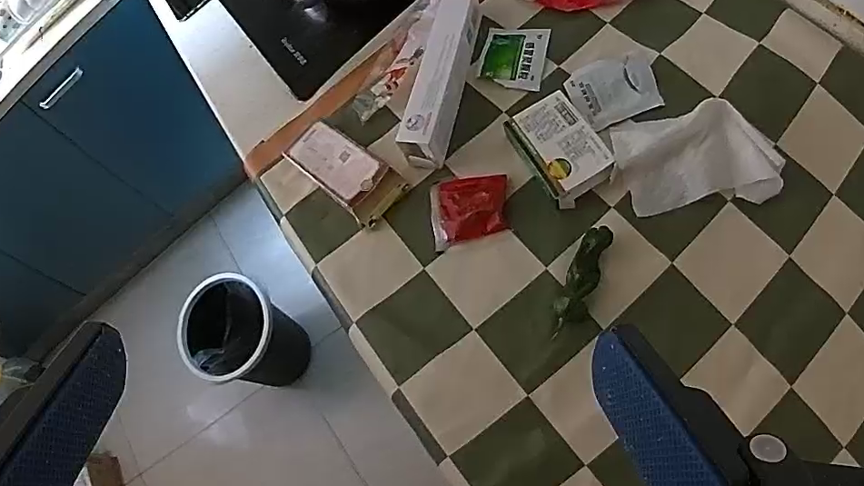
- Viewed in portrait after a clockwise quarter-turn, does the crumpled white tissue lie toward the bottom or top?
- Bottom
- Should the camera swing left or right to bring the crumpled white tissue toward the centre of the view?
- Right
